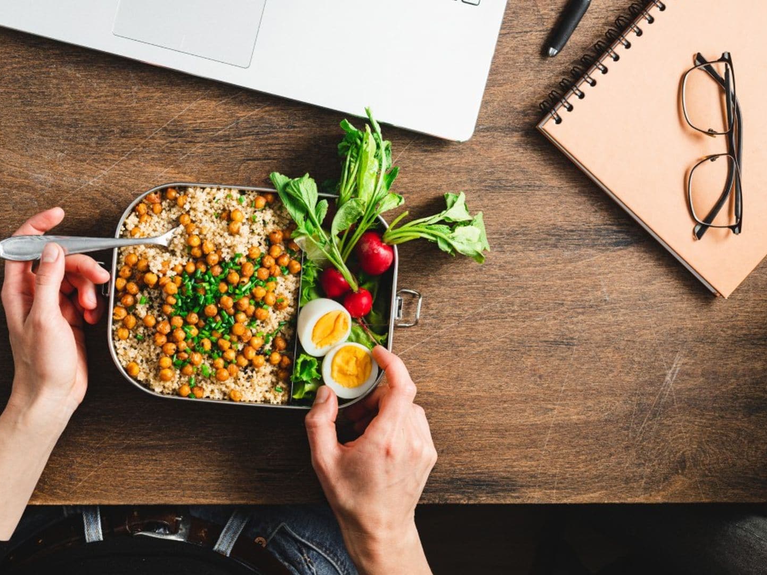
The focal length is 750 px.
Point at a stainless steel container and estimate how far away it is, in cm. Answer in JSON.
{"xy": [393, 299], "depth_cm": 50.5}
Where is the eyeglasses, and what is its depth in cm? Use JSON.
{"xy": [718, 167], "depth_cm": 54.5}
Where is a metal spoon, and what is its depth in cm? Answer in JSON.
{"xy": [71, 245], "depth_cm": 48.2}
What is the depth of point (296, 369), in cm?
50.4
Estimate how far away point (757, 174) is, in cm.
54.8
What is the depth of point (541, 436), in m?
0.555
